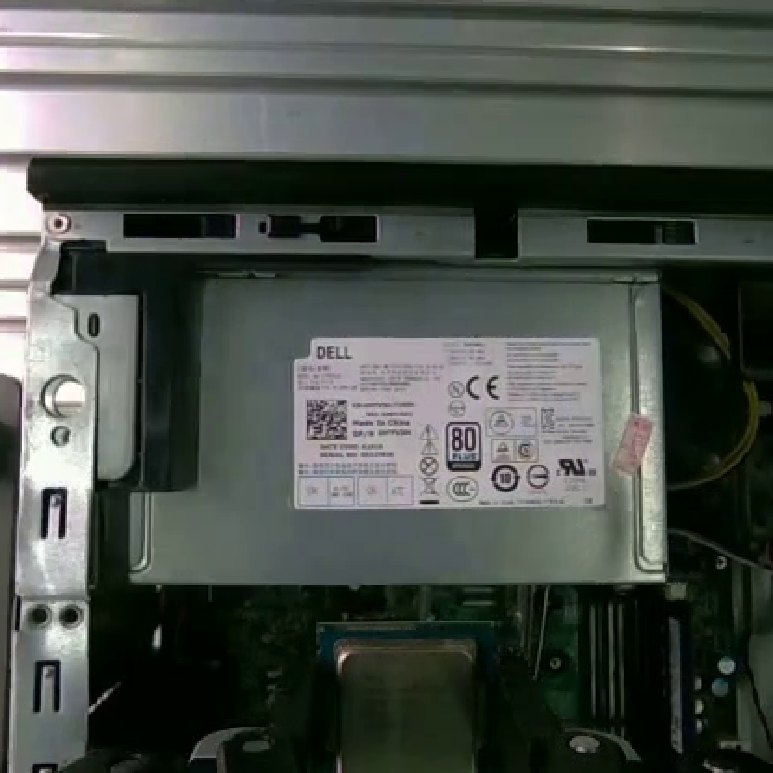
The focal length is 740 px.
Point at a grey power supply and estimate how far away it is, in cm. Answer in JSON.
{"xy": [422, 430], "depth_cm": 18.4}
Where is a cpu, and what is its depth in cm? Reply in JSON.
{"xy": [407, 712], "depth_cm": 15.0}
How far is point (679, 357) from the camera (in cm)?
34.4
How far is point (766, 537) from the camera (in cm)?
33.3
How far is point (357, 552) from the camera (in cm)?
18.2
